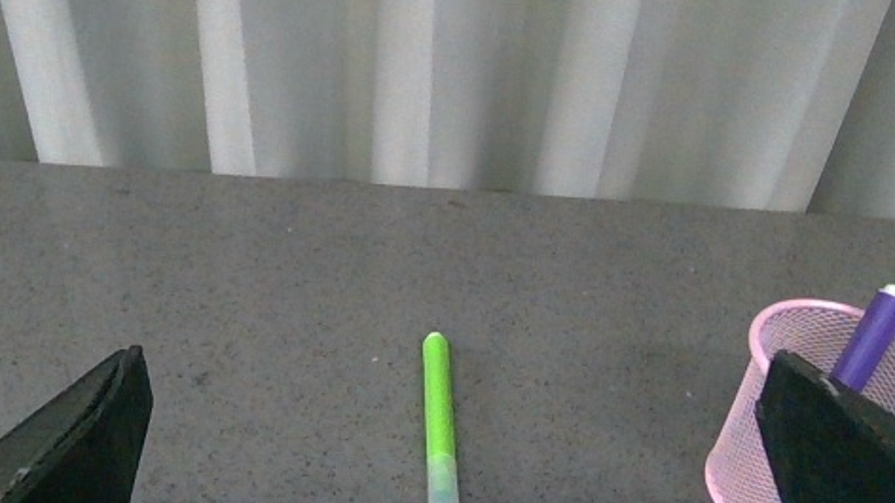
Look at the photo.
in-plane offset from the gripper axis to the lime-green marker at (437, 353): 2.7 cm right, 23.4 cm down.
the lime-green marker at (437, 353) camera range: 46.6 cm.
